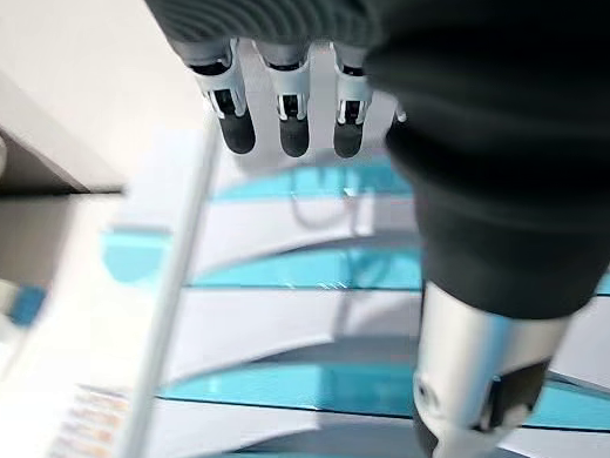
Question: What's the z-distance of point (329, 152) from the camera (mm)? Digits only.
Answer: 428

Question: What's the z-distance of point (401, 193) from the camera (mm)? Digits only.
Answer: 369

Question: What's the z-distance of point (309, 161) from the camera (mm)? Digits only.
Answer: 430

Question: What's the z-distance of point (325, 75) from the camera (mm)? Digits only.
Answer: 512

Question: What's the z-distance of point (320, 78) from the camera (mm)? Digits only.
Answer: 512

